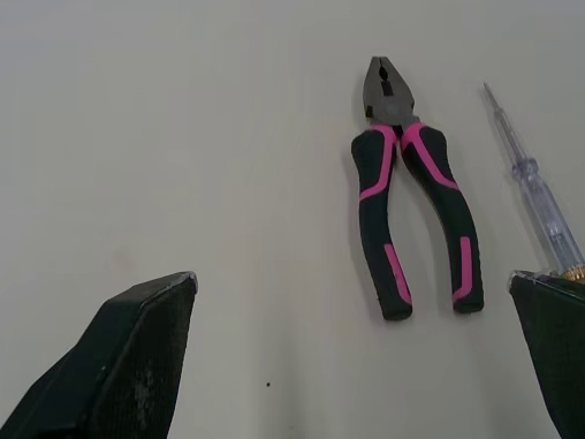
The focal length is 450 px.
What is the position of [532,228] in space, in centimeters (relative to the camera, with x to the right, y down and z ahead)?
(11.5, 0.4, 20.9)

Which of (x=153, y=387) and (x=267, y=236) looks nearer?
(x=153, y=387)

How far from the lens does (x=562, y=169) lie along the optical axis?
22.6cm

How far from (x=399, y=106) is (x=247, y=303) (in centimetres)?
12.8

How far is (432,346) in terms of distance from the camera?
0.613ft

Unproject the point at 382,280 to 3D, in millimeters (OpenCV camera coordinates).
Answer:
(38, 26, 187)

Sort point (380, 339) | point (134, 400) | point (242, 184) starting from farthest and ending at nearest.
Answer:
point (242, 184), point (380, 339), point (134, 400)

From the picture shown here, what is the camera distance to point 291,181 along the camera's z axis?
231 millimetres

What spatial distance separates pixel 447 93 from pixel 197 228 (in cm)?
15.7

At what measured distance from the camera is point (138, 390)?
69 mm

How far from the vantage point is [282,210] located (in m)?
0.223

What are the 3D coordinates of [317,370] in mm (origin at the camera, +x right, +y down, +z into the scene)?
(11, 63, 185)

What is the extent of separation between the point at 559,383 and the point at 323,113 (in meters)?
0.198

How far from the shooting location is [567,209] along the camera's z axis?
0.705ft

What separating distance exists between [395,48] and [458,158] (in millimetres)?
86

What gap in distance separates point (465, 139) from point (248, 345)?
154 millimetres

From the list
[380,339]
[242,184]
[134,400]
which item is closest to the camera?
[134,400]

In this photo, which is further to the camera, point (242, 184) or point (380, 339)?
point (242, 184)

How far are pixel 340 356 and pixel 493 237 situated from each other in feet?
0.304

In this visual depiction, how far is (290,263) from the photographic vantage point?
0.209 metres

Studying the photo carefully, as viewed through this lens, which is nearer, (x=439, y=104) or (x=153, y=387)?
(x=153, y=387)

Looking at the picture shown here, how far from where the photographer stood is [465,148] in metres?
0.236

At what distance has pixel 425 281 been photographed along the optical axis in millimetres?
201
